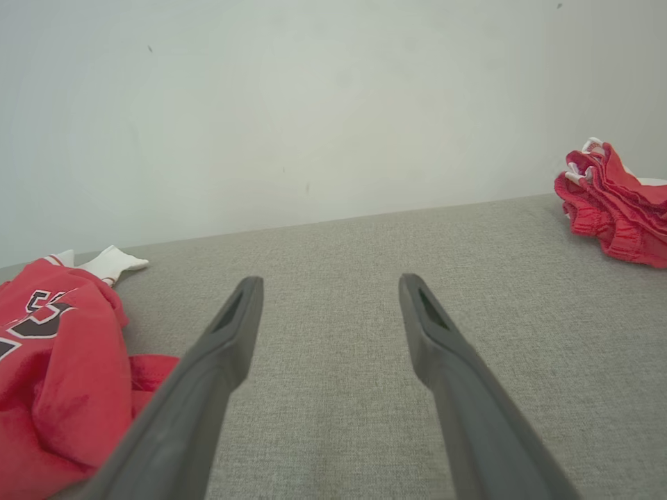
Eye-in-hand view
Next, the distance between the jersey located at column 16, row 374 and the point at column 19, row 376. Answer in a sentence.
My estimate is 0.2 cm.
Next, the distance between the point at column 310, row 264 and the point at column 251, row 162. Answer in a sentence.
My estimate is 31.0 cm.
Next, the distance between the point at column 593, row 232 and the point at column 410, row 180. Answer in a sentence.
My estimate is 31.3 cm.
Next, the distance between the point at column 130, row 98 and the point at column 455, row 239. Answer in a sentence.
My estimate is 53.7 cm.
Distance of the jersey located at column 16, row 374 from the lens? Tell me briefly.
About 17.1 cm from the camera.
Along the viewing direction, how far away is the point at column 19, row 376? Tell me briefly.
Roughly 17.2 cm.
What's the camera's distance to the point at column 455, row 239? Answer in a sentence.
I'd estimate 32.9 cm.
Check whether the point at column 310, row 264 lies at a greater depth than the point at column 410, row 180.
No
